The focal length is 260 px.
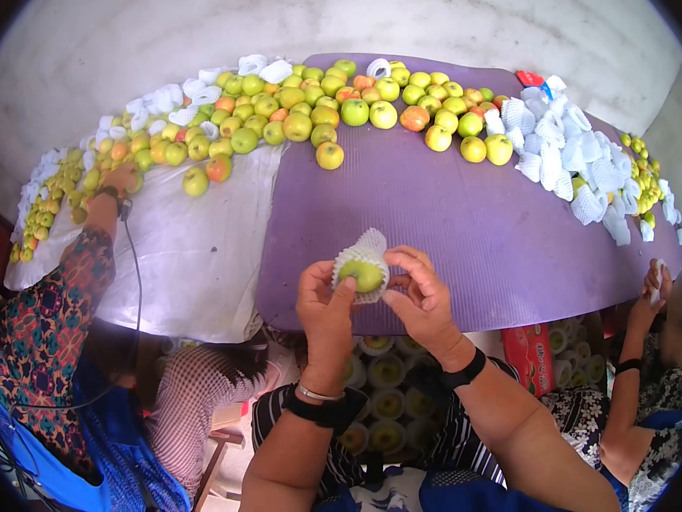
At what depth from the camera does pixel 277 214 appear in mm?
468

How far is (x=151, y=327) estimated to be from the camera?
39.6cm

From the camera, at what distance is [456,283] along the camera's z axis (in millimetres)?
406

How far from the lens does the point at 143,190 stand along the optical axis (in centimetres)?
53.7

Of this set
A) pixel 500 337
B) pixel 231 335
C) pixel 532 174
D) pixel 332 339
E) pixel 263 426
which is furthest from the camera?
pixel 500 337

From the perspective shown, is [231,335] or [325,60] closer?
[231,335]

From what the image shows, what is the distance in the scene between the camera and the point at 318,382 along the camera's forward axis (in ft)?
0.883

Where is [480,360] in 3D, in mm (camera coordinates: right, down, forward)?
(176, 131, 277)

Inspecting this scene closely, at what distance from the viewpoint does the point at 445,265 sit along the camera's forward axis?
1.381 feet

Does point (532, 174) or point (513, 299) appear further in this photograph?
point (532, 174)

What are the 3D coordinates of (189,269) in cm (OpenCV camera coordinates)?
(-29.5, 2.7, 45.0)

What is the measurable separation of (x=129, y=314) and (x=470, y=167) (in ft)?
2.656

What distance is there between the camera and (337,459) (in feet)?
1.057

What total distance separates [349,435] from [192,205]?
0.598 m

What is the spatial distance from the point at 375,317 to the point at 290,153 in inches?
15.03

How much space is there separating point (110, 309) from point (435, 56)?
116.6cm

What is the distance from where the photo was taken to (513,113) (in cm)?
50.0

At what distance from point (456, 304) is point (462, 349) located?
0.127m

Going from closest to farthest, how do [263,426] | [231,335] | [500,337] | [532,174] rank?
[263,426] < [231,335] < [532,174] < [500,337]

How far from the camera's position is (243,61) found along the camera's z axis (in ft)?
1.927

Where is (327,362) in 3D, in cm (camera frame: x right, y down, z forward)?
(-1.4, 11.8, 27.4)

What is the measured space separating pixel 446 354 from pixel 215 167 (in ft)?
1.835

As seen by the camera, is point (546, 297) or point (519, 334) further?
point (519, 334)
